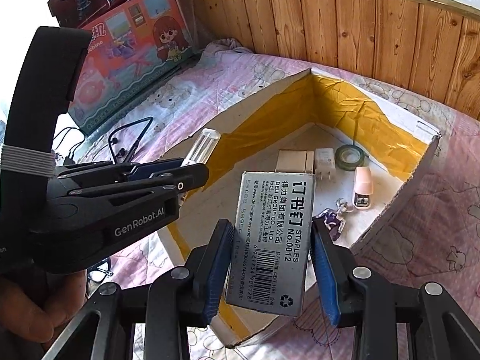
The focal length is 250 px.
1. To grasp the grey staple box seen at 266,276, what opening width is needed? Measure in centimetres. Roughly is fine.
3 centimetres
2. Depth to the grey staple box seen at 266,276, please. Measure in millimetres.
100 millimetres
